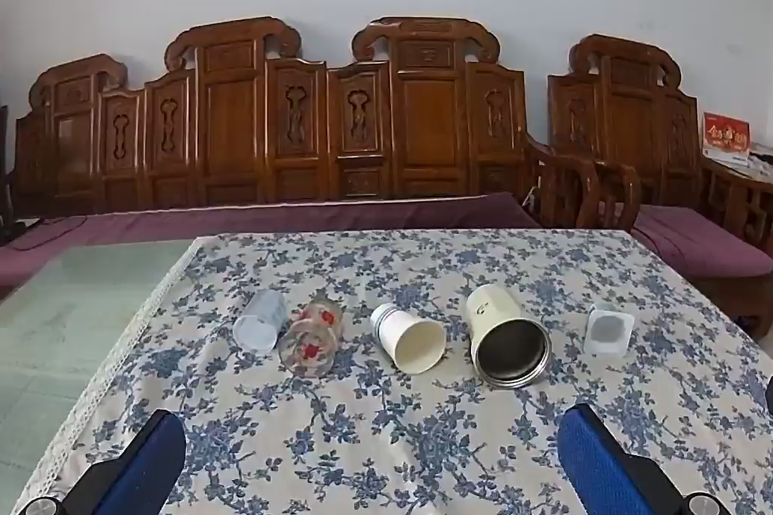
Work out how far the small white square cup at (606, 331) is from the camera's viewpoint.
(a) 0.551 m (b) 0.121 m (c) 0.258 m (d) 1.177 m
a
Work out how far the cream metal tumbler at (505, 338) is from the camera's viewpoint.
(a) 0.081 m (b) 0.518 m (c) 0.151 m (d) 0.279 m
b
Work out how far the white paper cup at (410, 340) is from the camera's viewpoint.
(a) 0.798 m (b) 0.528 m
b
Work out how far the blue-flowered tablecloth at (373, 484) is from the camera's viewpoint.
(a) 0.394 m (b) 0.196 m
a
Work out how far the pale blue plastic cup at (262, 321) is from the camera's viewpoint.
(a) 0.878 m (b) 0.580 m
b
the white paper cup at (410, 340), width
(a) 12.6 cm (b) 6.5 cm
b
